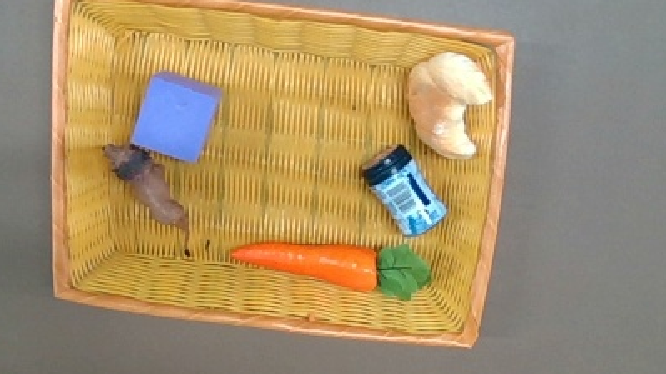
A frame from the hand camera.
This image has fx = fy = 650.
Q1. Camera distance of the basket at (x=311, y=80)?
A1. Seen from the camera, the basket at (x=311, y=80) lies at a depth of 24.1 inches.

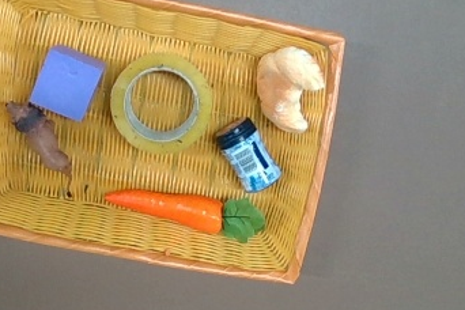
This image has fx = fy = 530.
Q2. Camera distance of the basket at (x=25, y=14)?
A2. Seen from the camera, the basket at (x=25, y=14) lies at a depth of 23.5 inches.

